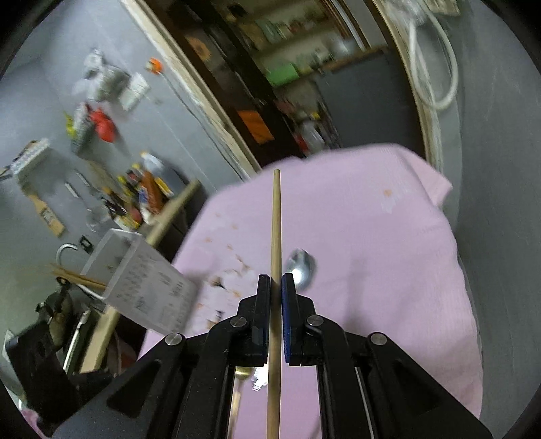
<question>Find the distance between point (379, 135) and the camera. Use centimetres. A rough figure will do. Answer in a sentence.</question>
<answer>From the lens, point (379, 135) is about 88 cm away.</answer>
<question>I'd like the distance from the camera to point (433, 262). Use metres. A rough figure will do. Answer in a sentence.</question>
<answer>Point (433, 262) has a depth from the camera of 0.16 m.</answer>
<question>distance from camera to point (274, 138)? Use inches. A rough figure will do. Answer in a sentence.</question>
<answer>Point (274, 138) lies at roughly 57 in from the camera.</answer>
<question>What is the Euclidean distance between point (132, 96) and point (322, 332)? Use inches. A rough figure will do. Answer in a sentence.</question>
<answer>The 3D distance between point (132, 96) and point (322, 332) comes to 38 in.</answer>
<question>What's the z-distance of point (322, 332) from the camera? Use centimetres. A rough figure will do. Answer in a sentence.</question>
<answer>The estimated depth of point (322, 332) from the camera is 7 cm.</answer>
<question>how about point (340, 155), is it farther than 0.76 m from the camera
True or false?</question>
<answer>false</answer>
